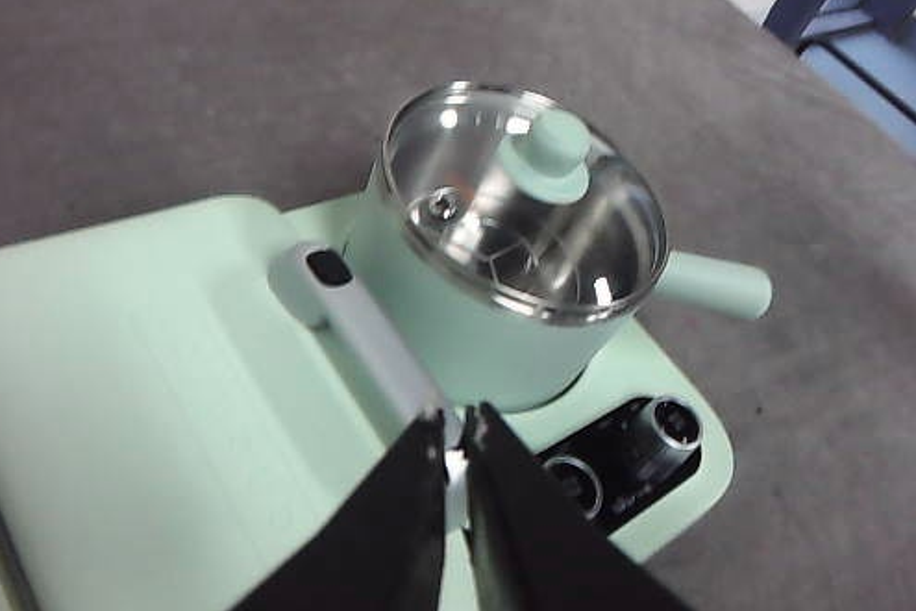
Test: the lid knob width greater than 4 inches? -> No.
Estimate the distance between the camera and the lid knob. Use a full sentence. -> From the lens, the lid knob is about 15.7 inches away.
